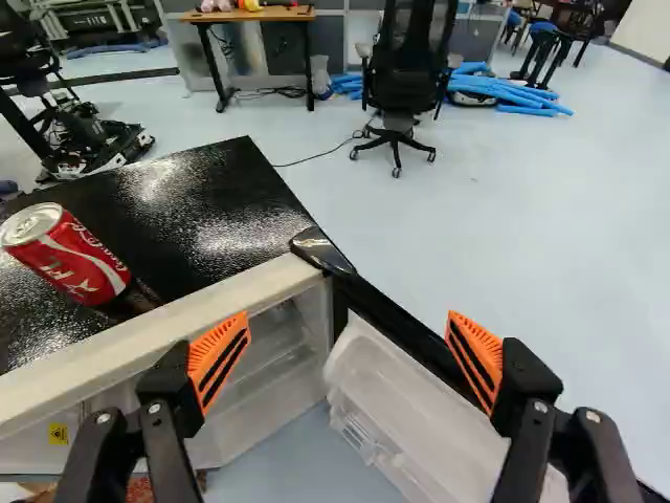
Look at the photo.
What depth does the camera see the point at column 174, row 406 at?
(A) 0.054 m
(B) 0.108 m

B

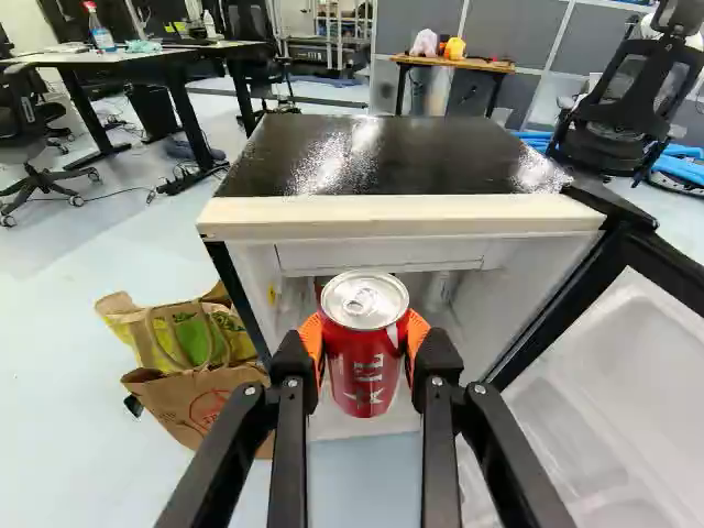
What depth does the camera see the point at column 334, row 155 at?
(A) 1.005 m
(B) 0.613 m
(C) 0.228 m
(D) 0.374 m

D

